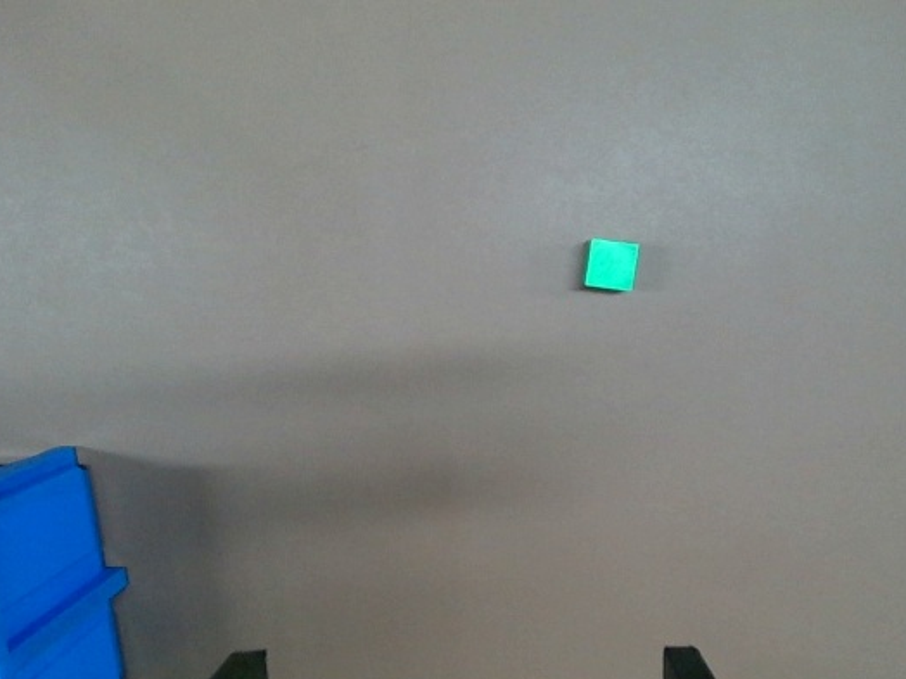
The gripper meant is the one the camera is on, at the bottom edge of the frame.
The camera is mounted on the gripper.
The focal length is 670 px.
- How far would the fingers have to move in a straight line to touch the green cube near (612, 260) (mm)? Digits only.
= 388
